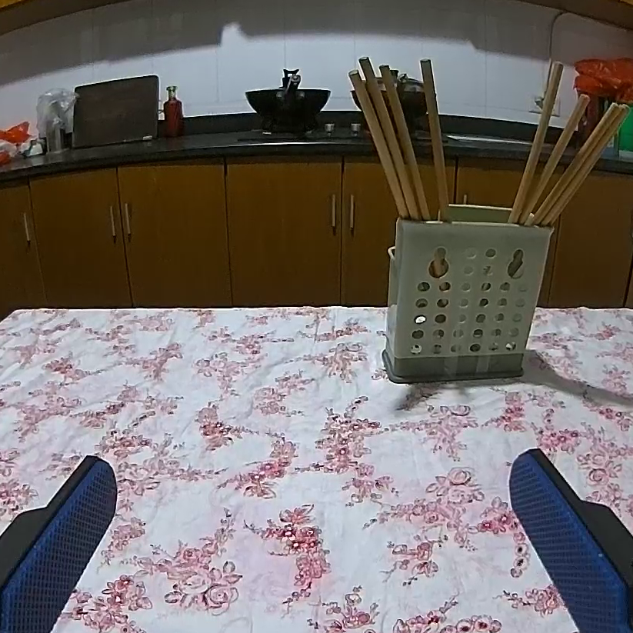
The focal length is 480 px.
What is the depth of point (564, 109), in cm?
186.8
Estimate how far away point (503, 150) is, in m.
1.440
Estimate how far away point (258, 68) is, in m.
1.832
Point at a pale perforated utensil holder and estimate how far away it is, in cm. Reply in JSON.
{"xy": [458, 323], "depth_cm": 38.8}
